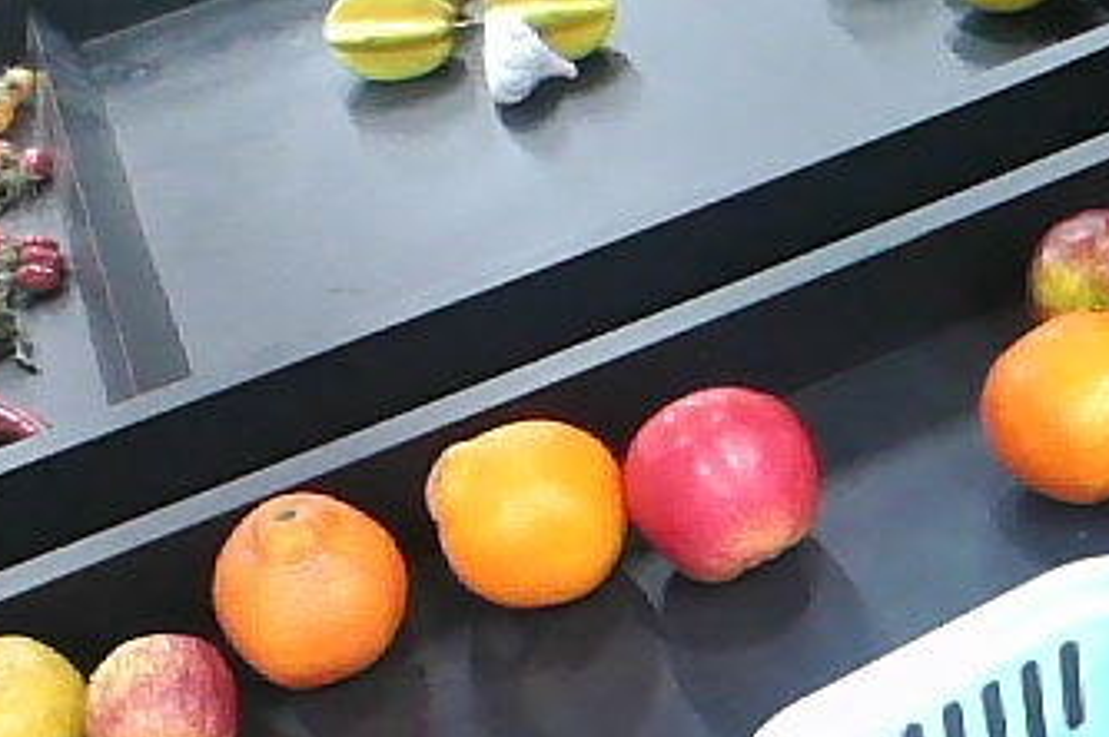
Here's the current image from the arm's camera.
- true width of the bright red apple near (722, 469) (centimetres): 9.3
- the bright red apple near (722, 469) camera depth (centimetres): 75.8
